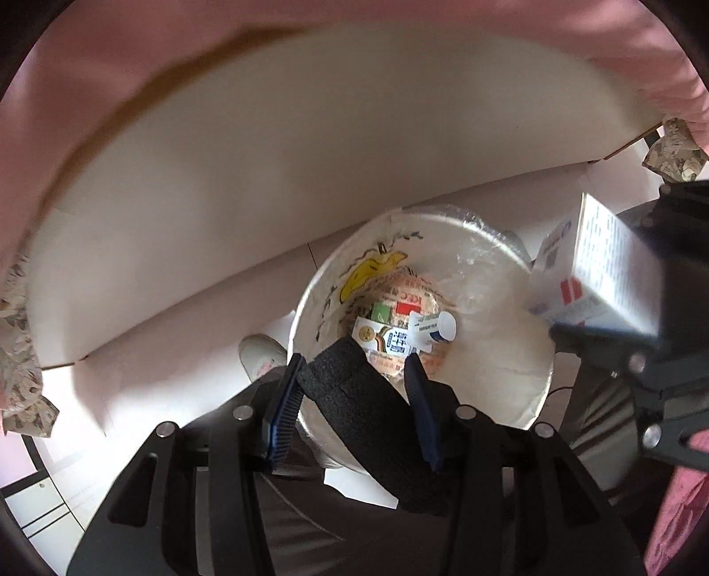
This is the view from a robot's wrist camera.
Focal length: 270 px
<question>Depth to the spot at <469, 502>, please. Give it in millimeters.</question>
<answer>45 millimeters.</answer>
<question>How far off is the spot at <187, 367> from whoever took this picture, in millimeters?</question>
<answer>480 millimeters.</answer>
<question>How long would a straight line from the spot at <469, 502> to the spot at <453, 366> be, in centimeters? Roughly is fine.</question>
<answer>40 centimeters.</answer>
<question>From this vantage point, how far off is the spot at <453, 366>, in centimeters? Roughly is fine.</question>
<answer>41 centimeters.</answer>
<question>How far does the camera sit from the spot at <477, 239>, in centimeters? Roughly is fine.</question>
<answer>21 centimeters.</answer>
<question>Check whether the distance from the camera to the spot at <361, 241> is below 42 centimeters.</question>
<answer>Yes.</answer>
